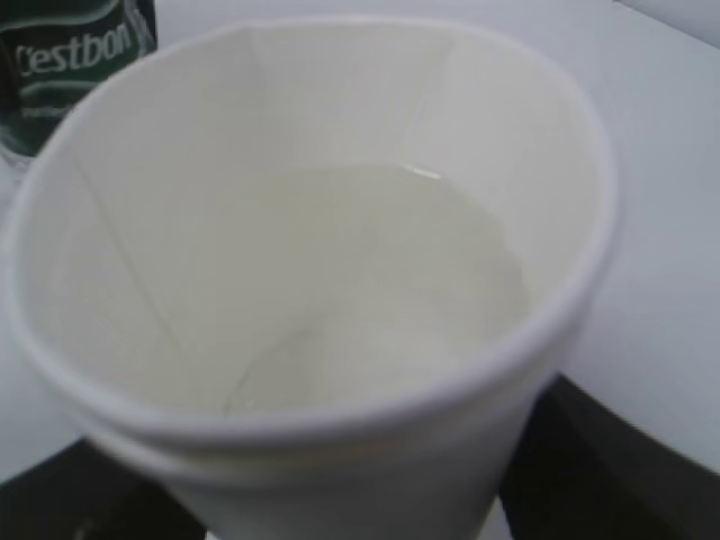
Input: Between the spot at pixel (678, 357) and the spot at pixel (637, 131), which is at greater depth?
A: the spot at pixel (678, 357) B: the spot at pixel (637, 131)
Output: B
Input: Between the spot at pixel (561, 407) and the spot at pixel (605, 282), which is at greater depth?
A: the spot at pixel (605, 282) B: the spot at pixel (561, 407)
Output: A
Input: Between the spot at pixel (693, 414) and the spot at pixel (630, 134), which is at greater depth?
A: the spot at pixel (630, 134) B: the spot at pixel (693, 414)
Output: A
Input: Let me check the distance from the spot at pixel (637, 131) to the spot at pixel (605, 282).
A: 58 mm B: 116 mm
Output: B
Input: What's the distance from my viewpoint to the spot at pixel (349, 335)?
A: 92 mm B: 151 mm C: 248 mm
Output: B
